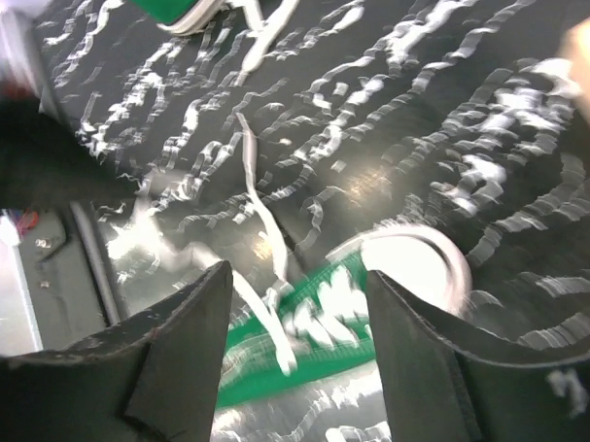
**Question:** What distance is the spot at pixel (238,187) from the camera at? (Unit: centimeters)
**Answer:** about 37.8 centimeters

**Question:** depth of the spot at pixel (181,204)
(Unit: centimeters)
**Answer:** about 41.0 centimeters

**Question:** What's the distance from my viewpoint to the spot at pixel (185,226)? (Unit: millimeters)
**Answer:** about 405 millimeters

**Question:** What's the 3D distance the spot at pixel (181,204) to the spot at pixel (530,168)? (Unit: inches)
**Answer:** about 12.7 inches

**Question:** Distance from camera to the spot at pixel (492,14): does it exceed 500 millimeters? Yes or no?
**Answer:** no

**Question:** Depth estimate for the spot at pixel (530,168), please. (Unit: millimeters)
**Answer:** about 269 millimeters

